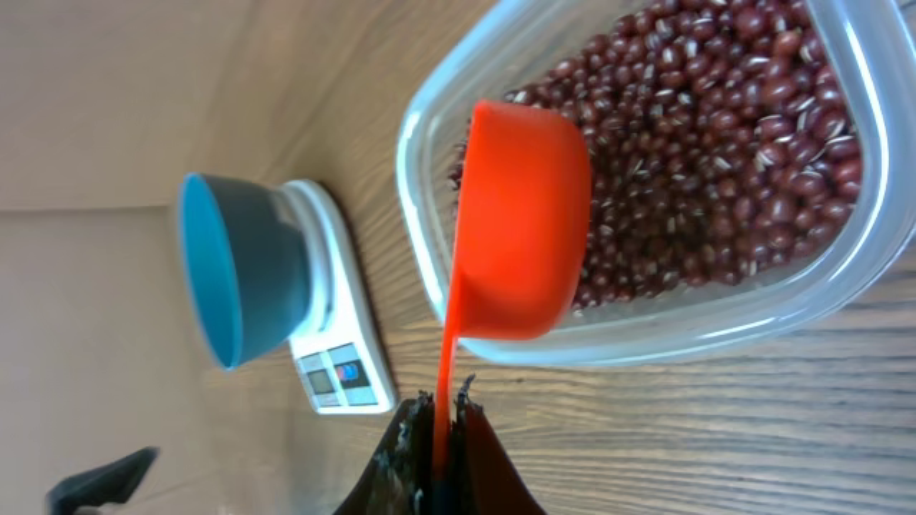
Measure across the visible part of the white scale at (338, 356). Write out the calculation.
Real size ≈ 20.9 cm
Opposite edges: (288, 184), (354, 412)
Size in the image = √((354 - 288)² + (412 - 184)²) = 237 px
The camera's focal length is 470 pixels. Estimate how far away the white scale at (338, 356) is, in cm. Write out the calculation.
Distance from the camera = focal length × real size / size in the image = 470 × 20.9 / 237 = 41.4 cm
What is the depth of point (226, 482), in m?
0.972
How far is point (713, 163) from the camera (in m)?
0.138
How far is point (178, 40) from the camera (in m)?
0.527
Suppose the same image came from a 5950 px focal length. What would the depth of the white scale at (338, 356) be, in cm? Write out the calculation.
Distance from the camera = focal length × real size / size in the image = 5950 × 20.9 / 237 = 524.7 cm
